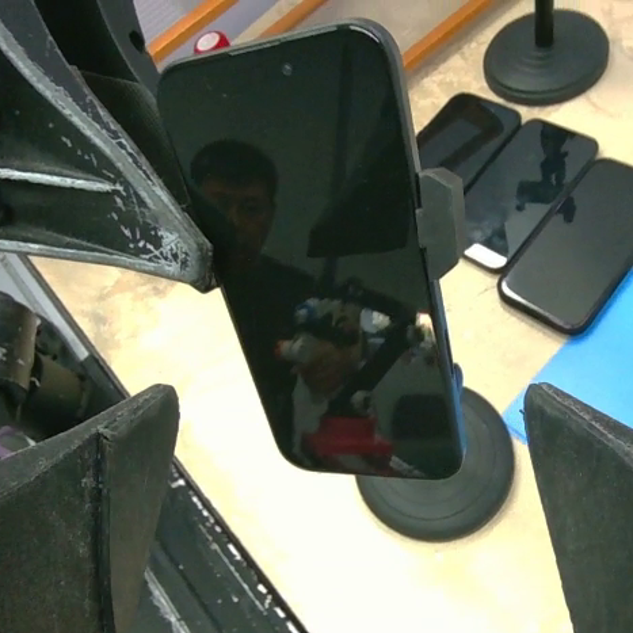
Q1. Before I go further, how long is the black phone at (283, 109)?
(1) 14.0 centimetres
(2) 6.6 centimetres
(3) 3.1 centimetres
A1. 1

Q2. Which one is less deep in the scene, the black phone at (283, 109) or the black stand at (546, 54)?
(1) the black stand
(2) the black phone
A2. 2

